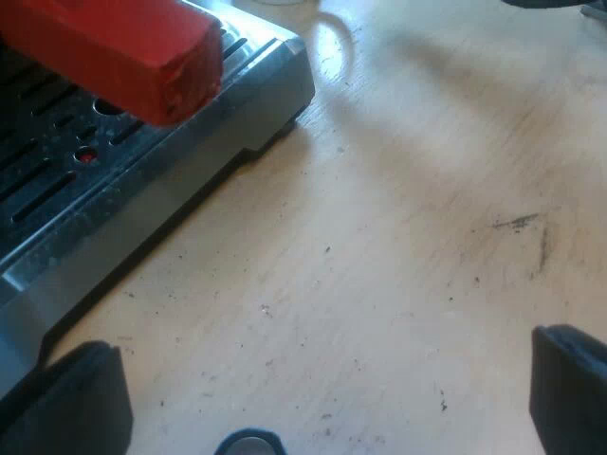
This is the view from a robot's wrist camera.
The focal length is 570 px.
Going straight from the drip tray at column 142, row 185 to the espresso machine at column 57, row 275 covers 5.9 cm.
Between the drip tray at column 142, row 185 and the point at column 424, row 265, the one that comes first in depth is the drip tray at column 142, row 185.
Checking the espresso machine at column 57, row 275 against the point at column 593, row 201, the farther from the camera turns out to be the point at column 593, row 201.
